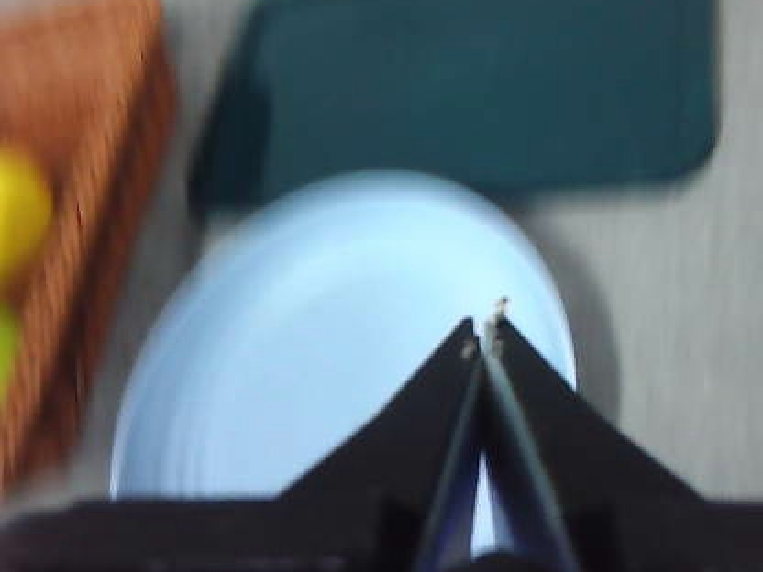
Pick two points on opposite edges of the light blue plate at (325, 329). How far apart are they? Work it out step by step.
Physical size: about 18.4 cm
Edges: (124, 400), (537, 253)
Size in the image = sqrt((537 - 124)^2 + (400 - 253)^2) = 438 px
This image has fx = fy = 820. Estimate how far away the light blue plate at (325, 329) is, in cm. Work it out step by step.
Depth = focal length * physical size / size in the image = 820 * 18.4 / 438 = 34.4 cm
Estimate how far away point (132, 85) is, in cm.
40.4
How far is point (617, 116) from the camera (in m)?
0.350
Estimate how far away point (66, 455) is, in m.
0.379
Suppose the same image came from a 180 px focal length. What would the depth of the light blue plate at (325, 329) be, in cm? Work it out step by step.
Depth = focal length * physical size / size in the image = 180 * 18.4 / 438 = 7.6 cm
